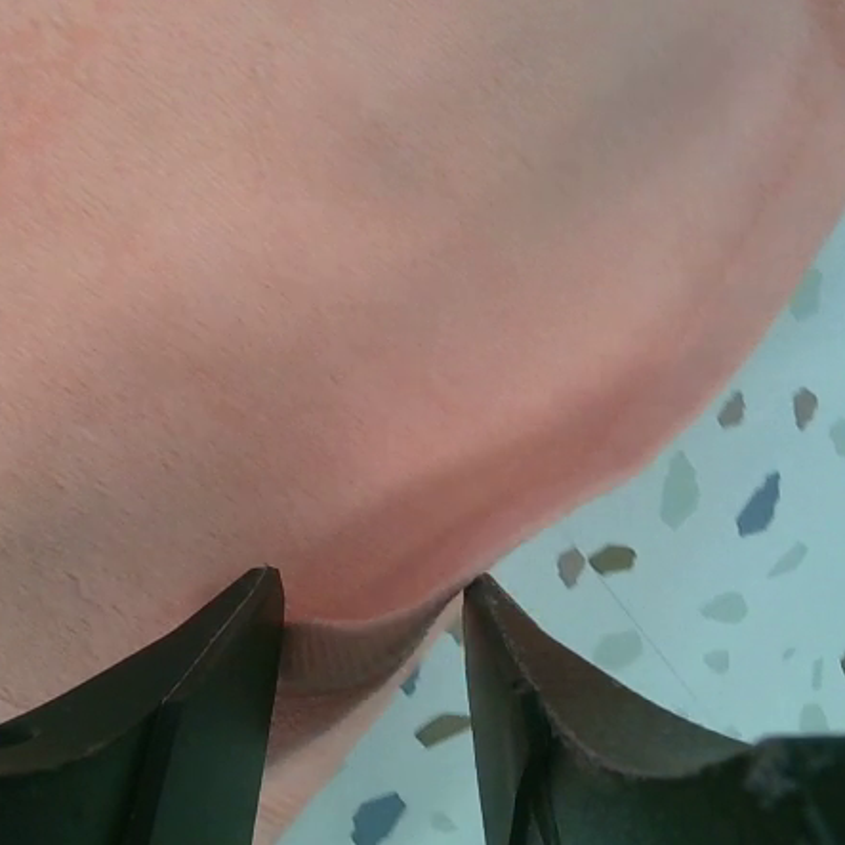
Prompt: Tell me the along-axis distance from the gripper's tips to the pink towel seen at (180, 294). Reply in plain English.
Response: The pink towel is 46 mm ahead.

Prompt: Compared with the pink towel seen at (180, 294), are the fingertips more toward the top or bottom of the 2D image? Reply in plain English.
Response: The fingertips are nearer the bottom of the 2D image than the pink towel seen at (180, 294).

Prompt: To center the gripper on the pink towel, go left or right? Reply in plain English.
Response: Left, that's it.

